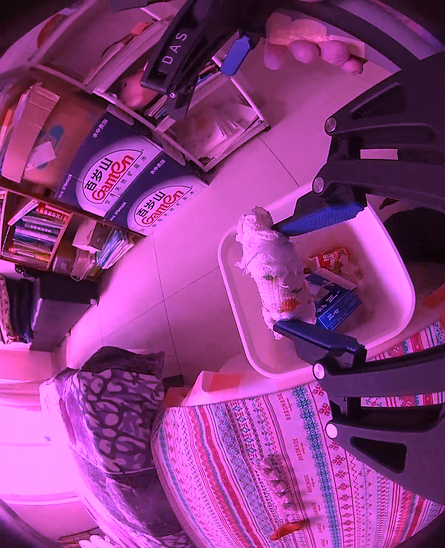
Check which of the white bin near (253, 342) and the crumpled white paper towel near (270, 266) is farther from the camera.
The white bin
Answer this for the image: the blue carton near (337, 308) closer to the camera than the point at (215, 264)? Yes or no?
Yes
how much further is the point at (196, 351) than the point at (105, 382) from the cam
23.7 cm
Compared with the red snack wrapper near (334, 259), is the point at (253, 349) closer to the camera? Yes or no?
Yes
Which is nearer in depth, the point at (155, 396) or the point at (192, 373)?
The point at (155, 396)
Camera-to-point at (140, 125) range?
46.8 cm
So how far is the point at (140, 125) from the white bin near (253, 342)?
64.7 cm
